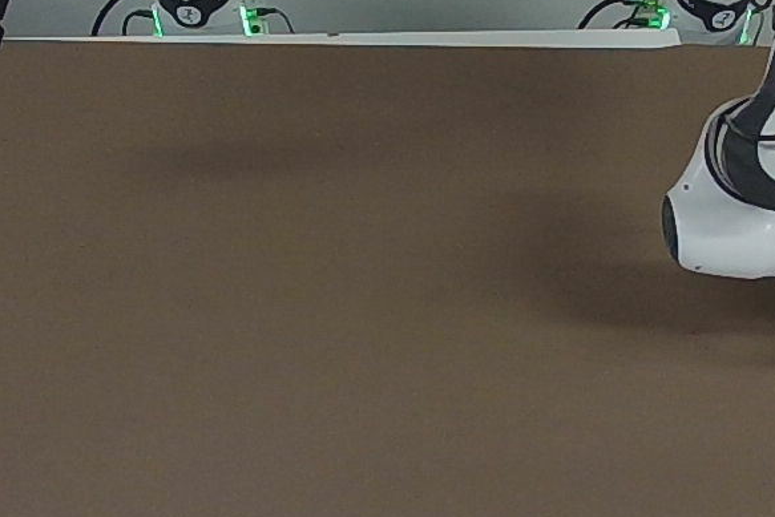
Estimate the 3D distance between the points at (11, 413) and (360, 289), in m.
0.407
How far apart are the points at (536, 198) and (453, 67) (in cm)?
26.5
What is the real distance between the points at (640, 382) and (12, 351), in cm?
72.2
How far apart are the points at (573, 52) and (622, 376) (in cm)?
52.6
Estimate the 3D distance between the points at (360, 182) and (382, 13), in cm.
100.9
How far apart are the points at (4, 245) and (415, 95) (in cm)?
57.2
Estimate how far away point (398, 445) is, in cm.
88.5
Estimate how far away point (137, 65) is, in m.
1.208
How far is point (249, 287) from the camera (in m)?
0.994
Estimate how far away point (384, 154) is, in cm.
112.0
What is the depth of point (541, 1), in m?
1.994
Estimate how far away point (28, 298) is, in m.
0.981
